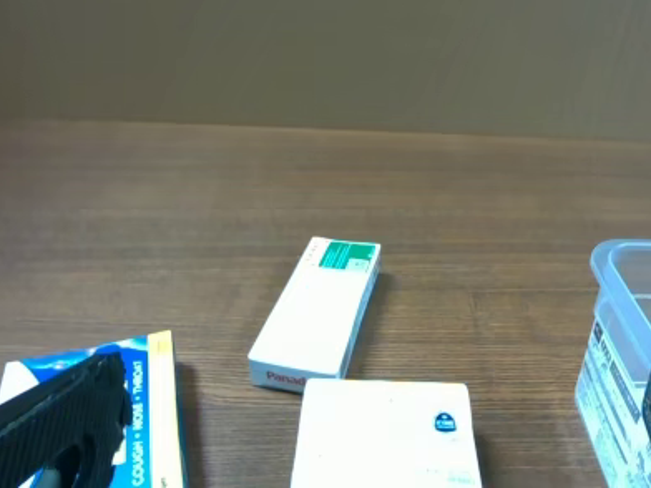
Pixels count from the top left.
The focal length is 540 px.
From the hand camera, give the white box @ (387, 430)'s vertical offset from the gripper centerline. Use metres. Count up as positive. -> -0.13
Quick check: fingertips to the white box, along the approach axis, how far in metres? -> 0.10
